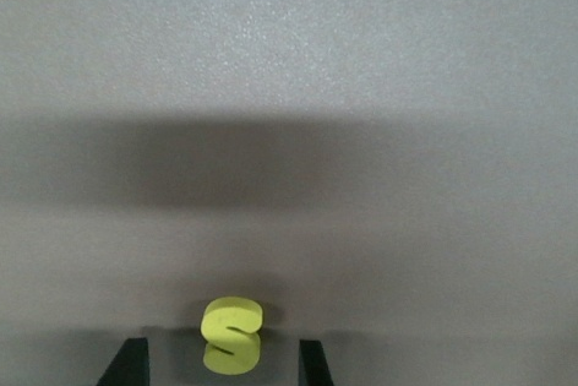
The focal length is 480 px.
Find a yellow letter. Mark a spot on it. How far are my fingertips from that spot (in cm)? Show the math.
Where the fingertips would meet: at (226, 367), depth ~ 16.4 cm
Yellow letter: at (232, 317), depth ~ 15.7 cm
Forward = object depth - fingertip depth = 15.7 - 16.4 = -0.7 cm
Right of the fingertips ~ 0.2 cm
Down from the fingertips ~ -1.9 cm
Distance = sqrt(forward**2 + right**2 + down**2) = sqrt((-0.7)**2 + 0.2**2 + (-1.9)**2) = 2.0 cm
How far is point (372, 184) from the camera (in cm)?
15.3
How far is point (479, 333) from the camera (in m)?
0.163
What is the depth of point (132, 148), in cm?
15.3
